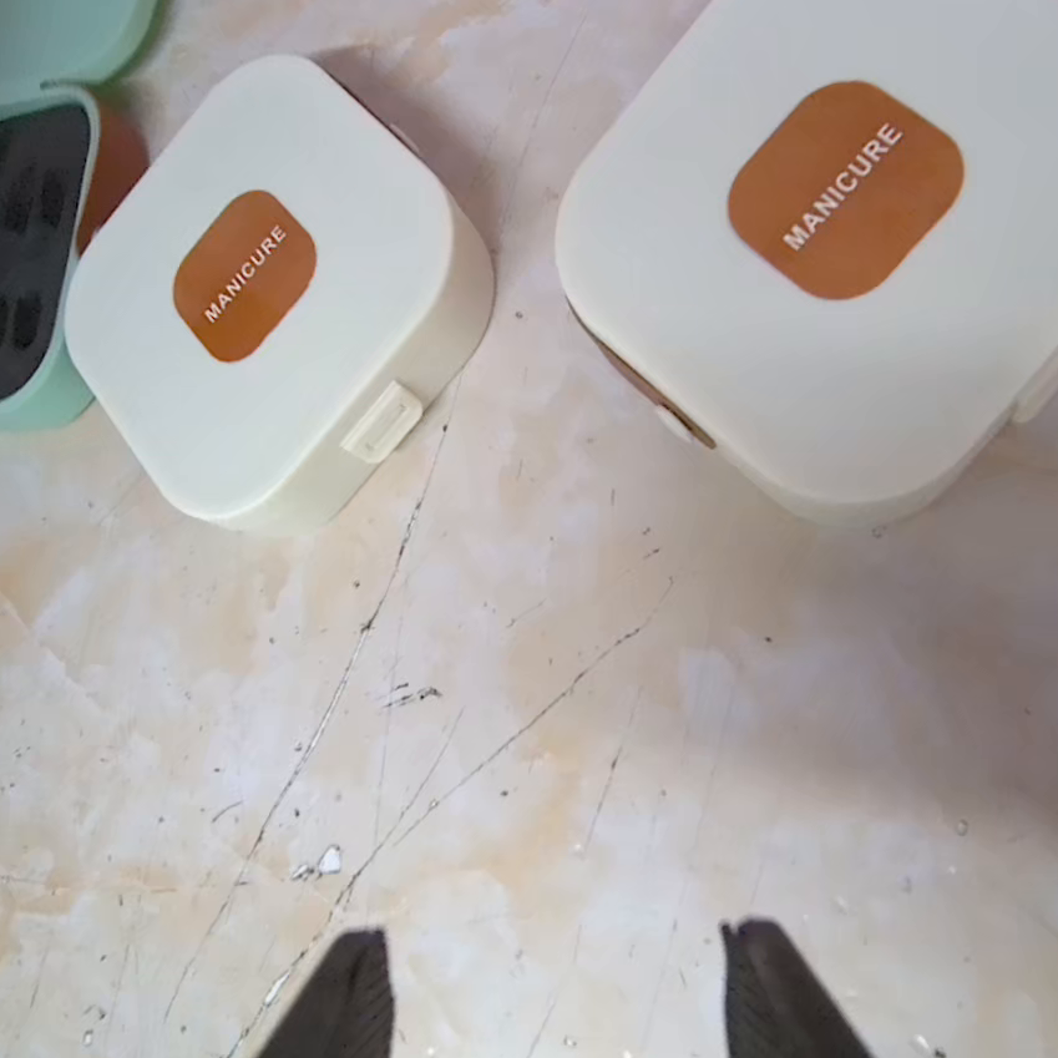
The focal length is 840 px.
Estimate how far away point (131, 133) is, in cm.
29.9
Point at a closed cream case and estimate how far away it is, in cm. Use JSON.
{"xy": [276, 294], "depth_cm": 22.8}
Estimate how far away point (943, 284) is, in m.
0.171
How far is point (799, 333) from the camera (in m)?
0.179
